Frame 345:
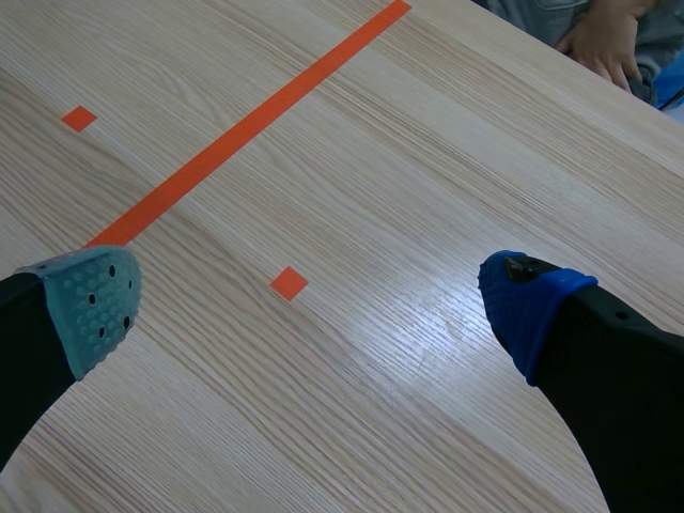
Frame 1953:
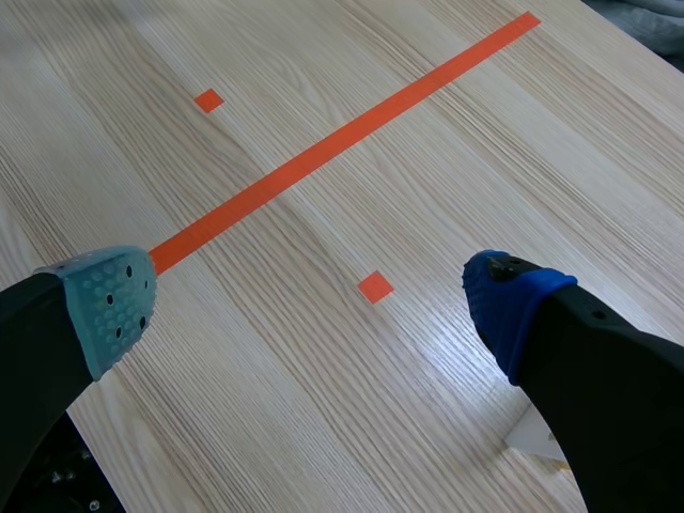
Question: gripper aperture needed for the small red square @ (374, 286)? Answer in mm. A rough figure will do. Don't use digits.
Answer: Twenty millimetres

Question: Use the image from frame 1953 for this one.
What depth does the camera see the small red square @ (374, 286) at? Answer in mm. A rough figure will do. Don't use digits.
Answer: Three hundred ten millimetres

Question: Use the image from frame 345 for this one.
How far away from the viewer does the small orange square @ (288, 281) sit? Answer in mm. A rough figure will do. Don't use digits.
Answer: Two hundred ninety-nine millimetres

